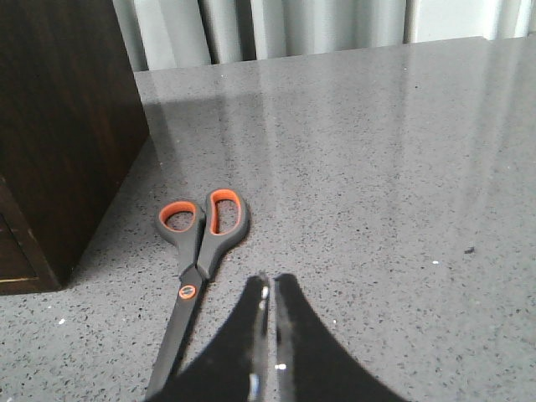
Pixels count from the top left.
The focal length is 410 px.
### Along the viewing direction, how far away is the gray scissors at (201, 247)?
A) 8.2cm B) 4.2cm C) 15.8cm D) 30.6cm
D) 30.6cm

